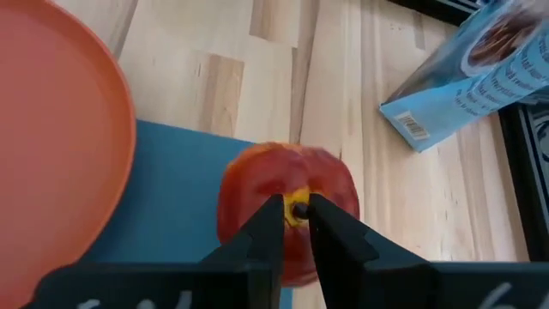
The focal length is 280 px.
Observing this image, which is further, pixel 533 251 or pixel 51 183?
pixel 533 251

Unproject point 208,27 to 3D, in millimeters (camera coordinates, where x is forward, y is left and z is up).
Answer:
(230, 53, 106)

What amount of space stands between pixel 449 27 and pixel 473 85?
0.198 m

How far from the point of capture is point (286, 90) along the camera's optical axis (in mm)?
233

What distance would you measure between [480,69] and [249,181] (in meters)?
0.169

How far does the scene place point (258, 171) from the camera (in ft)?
0.380

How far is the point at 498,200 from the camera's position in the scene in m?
0.267

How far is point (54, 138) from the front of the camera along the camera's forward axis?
161 mm

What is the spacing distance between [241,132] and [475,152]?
0.236 meters

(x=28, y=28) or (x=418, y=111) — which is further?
(x=418, y=111)

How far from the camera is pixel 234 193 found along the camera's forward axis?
0.383 ft

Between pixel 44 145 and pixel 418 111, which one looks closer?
pixel 44 145

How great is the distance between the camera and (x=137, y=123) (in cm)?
19.0

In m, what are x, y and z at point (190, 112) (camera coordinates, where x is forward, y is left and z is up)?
(0.204, 0.060, 0.031)

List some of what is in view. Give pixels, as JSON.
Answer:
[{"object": "red apple", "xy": [287, 214]}]

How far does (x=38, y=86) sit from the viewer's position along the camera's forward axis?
0.543 feet

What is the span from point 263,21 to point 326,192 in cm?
19.0

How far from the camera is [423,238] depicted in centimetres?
23.0
